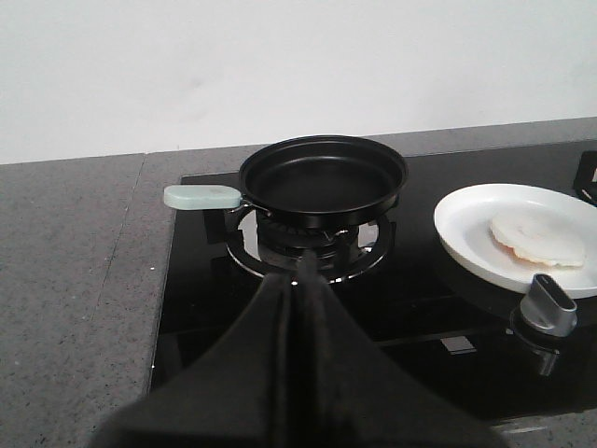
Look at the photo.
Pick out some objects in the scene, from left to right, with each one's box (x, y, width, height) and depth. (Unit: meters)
1. black gas stove: [151, 191, 446, 231], 0.377 m
2. black frying pan: [164, 136, 243, 93], 0.491 m
3. white plate: [434, 184, 163, 115], 0.508 m
4. white round flatbread: [490, 211, 96, 56], 0.444 m

